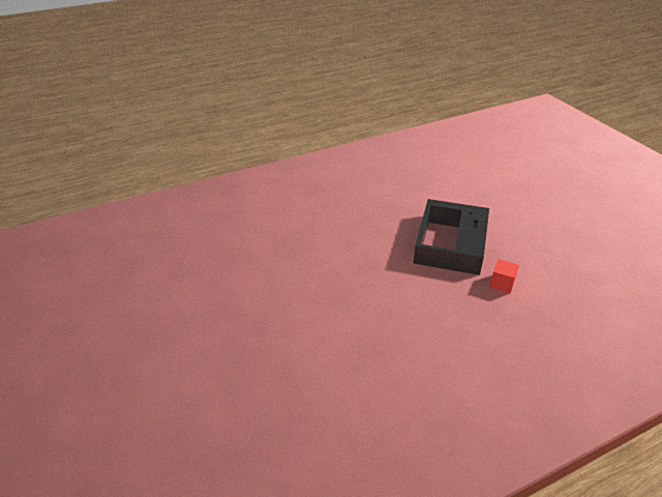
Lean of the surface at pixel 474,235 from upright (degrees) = 90
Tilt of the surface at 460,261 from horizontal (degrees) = 90
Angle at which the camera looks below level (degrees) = 39
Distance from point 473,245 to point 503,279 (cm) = 6.6
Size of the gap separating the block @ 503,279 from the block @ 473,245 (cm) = 1.8
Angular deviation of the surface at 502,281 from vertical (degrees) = 0
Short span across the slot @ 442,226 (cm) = 4.8
